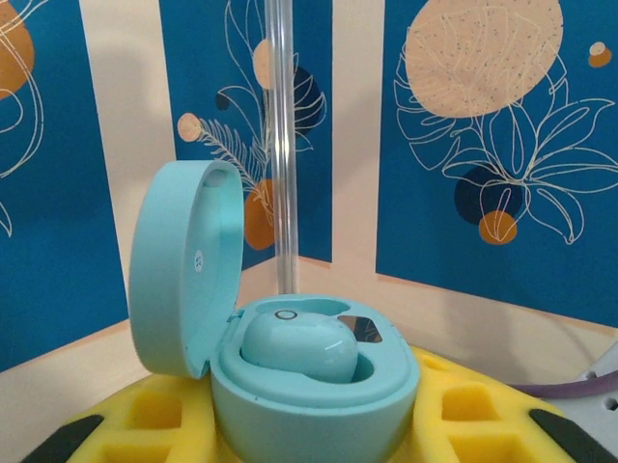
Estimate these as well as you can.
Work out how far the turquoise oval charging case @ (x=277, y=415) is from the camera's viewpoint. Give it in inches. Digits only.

2.2

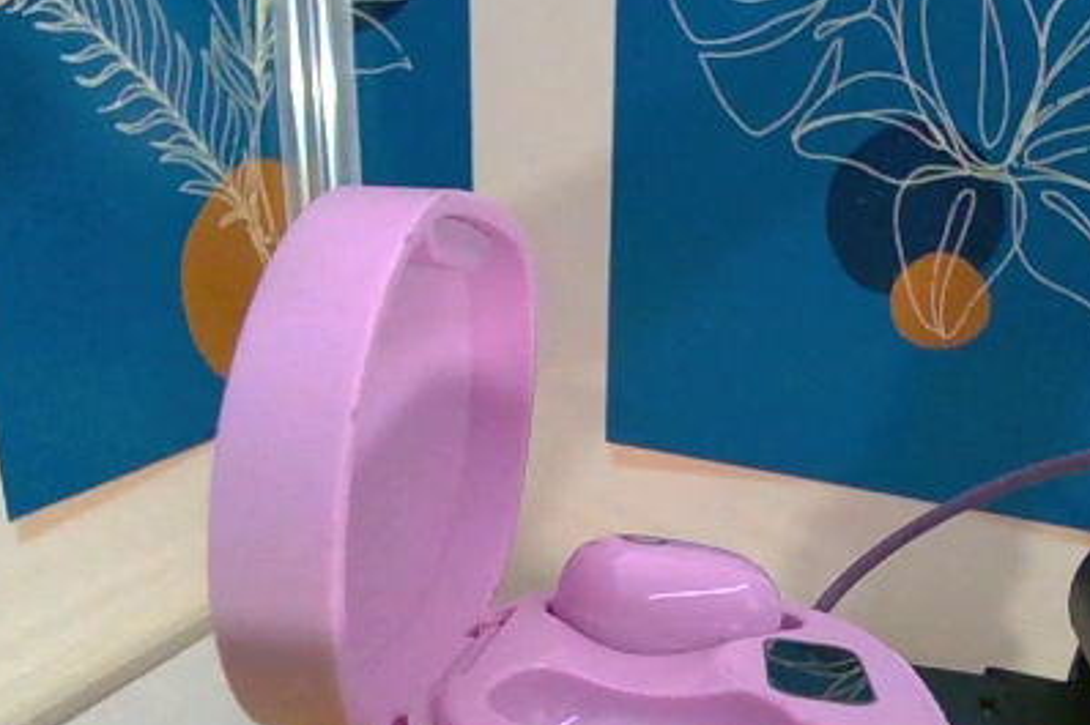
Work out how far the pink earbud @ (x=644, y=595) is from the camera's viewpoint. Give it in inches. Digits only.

3.5

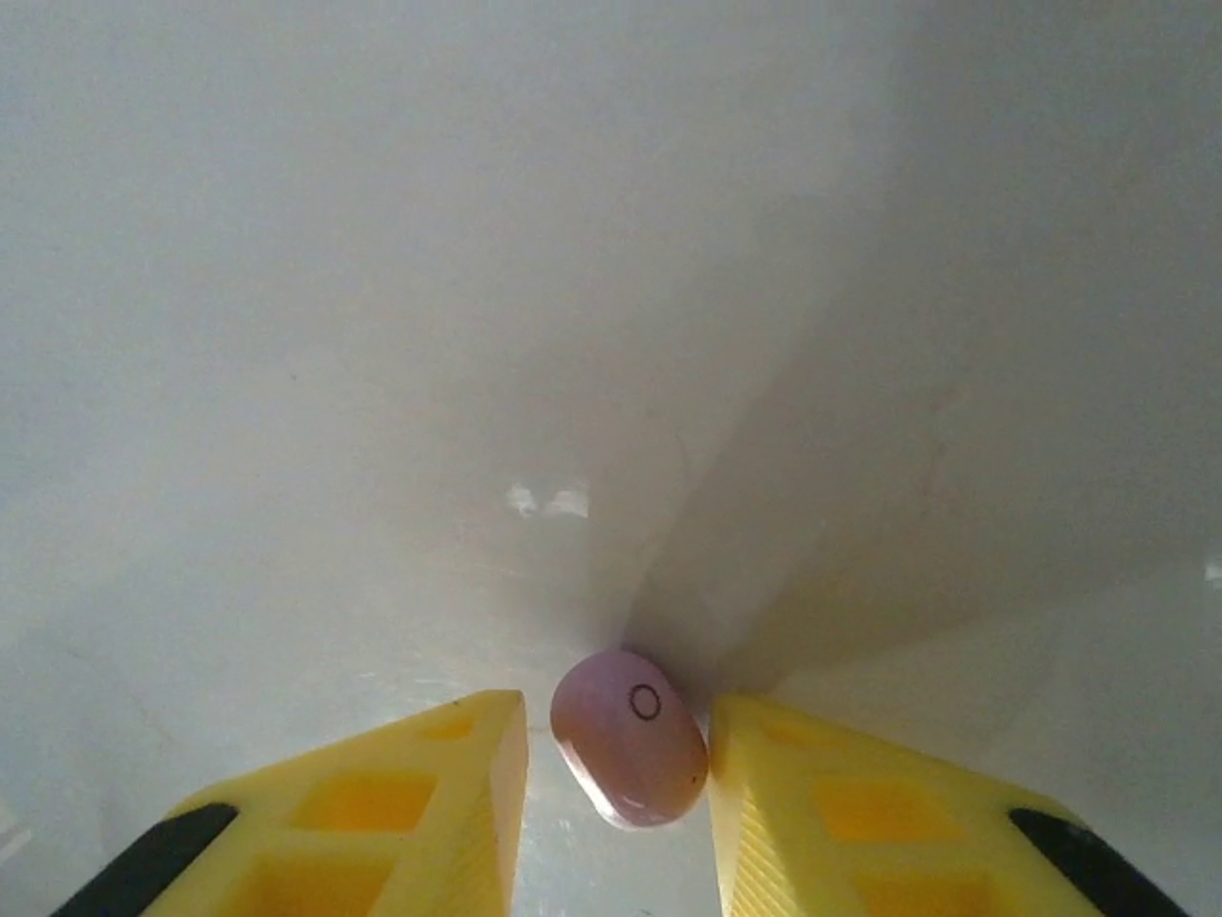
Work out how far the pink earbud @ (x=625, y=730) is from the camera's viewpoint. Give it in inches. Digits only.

3.5

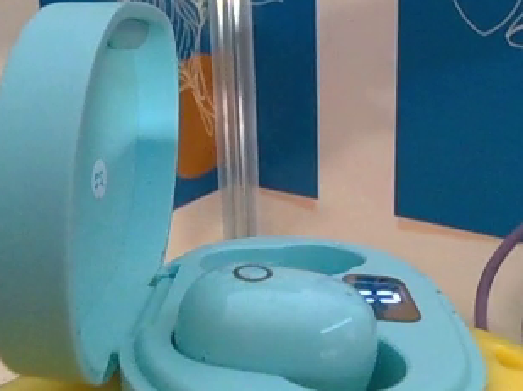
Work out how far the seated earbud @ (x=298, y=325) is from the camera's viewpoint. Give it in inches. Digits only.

2.6

